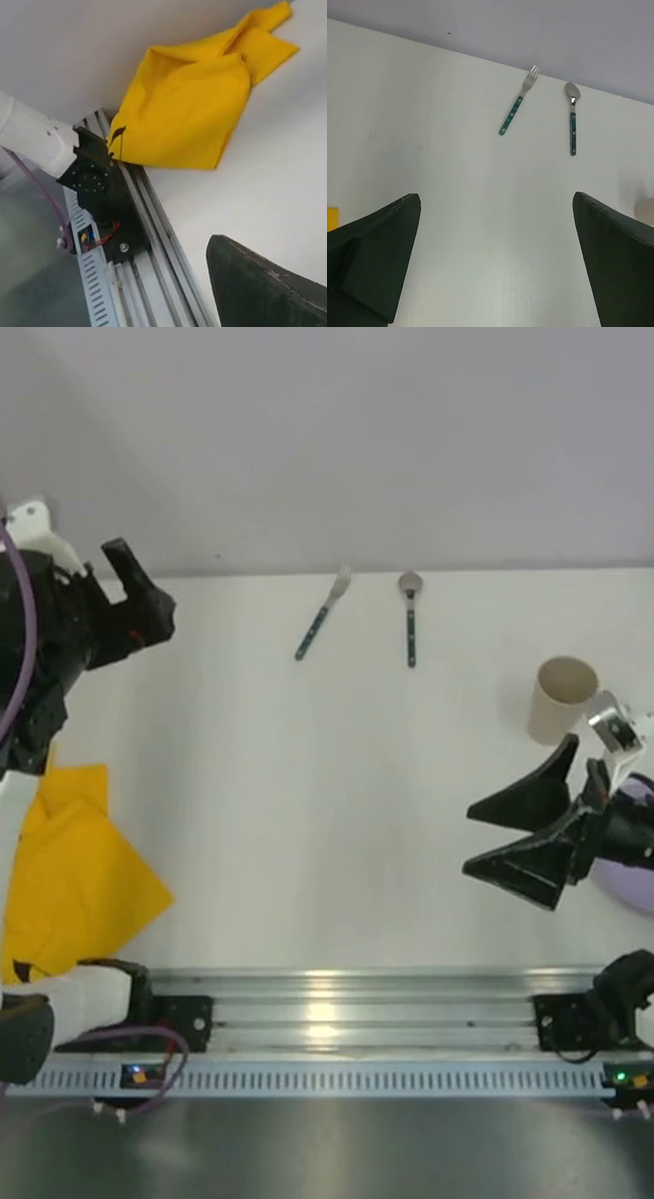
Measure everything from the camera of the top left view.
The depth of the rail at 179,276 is 54.3 centimetres.
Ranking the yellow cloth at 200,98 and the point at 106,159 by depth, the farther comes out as the yellow cloth at 200,98.
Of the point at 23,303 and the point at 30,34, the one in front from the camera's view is the point at 23,303.
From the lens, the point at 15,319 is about 61.8 centimetres away.
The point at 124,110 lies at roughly 79.8 centimetres from the camera.
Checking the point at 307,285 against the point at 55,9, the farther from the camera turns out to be the point at 55,9.
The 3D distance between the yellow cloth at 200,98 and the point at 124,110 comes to 14.6 centimetres.
